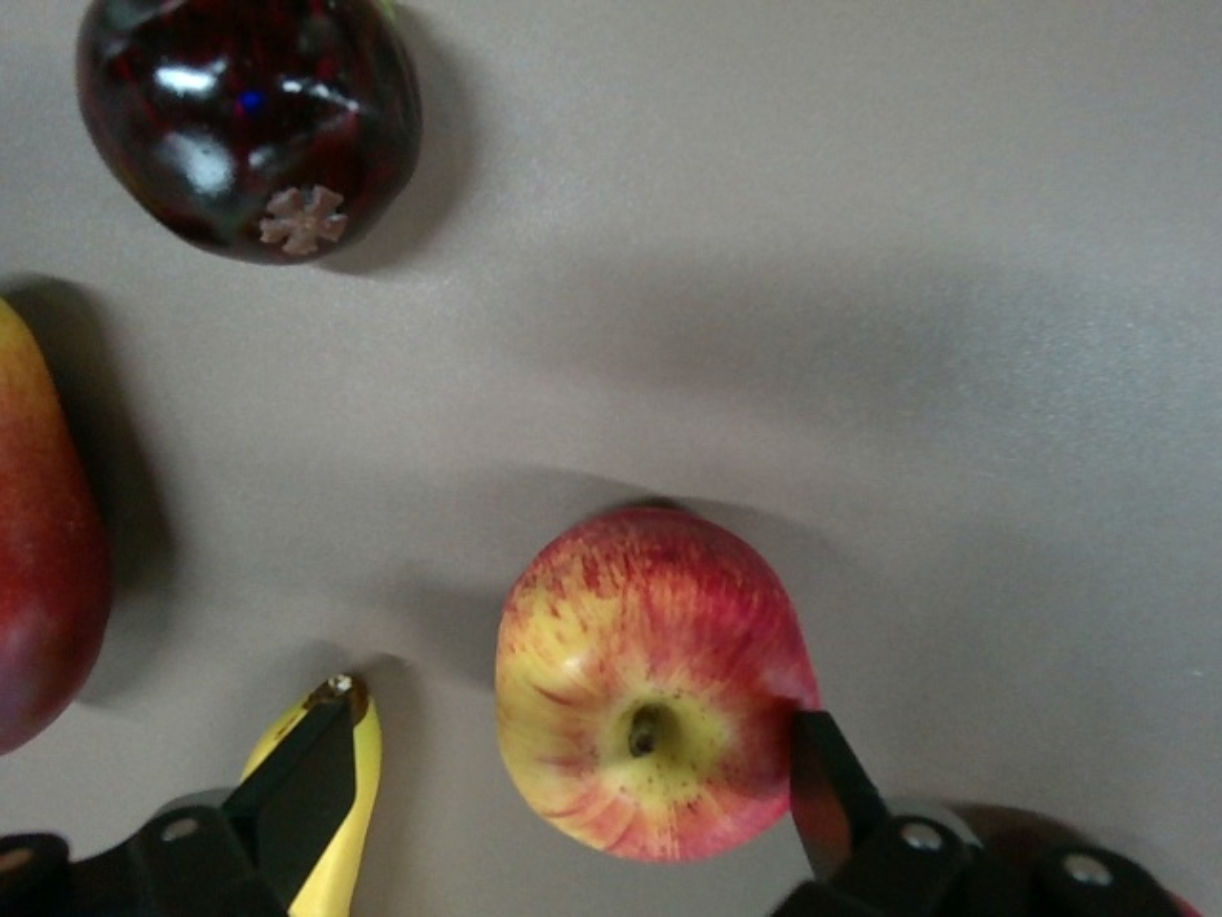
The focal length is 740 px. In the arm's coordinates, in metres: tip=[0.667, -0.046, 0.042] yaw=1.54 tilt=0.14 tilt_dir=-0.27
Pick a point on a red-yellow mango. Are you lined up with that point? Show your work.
Red-yellow mango: at (35, 572)
Spot straight below the gripper: (570, 746)
Offset right in the image ≈ -0.121 m
Offset up in the image ≈ 0.038 m
Image right, in the arm's axes = (cos(yaw), sin(yaw)) = (cos(1.54), sin(1.54)) = (0.031, 1.000)
Image up, in the arm's axes = (-sin(yaw), cos(yaw)) = (-1.000, 0.031)
Move = offset right × image right + offset up × image up = -0.121 × (0.031, 1.000) + 0.038 × (-1.000, 0.031) = (-0.042, -0.120) m
Target = tip + move = (0.667, -0.046) + (-0.042, -0.120) = (0.625, -0.166) m
Length of the move = √((-0.042)² + (-0.120)²) = 0.127 m
Lined up (within 0.02 m)? 0.127 ≥ 0.02, so no
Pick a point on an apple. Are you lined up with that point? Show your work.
Apple: at (650, 707)
Spot straight below the gripper: (570, 746)
Offset right in the image ≈ 0.017 m
Offset up in the image ≈ 0.018 m
Image right, in the arm's axes = (cos(yaw), sin(yaw)) = (cos(1.54), sin(1.54)) = (0.031, 1.000)
Image up, in the arm's axes = (-sin(yaw), cos(yaw)) = (-1.000, 0.031)
Move = offset right × image right + offset up × image up = 0.017 × (0.031, 1.000) + 0.018 × (-1.000, 0.031) = (-0.017, 0.018) m
Target = tip + move = (0.667, -0.046) + (-0.017, 0.018) = (0.650, -0.028) m
Length of the move = √((-0.017)² + 0.018²) = 0.025 m
Lined up (within 0.02 m)? 0.025 ≥ 0.02, so no
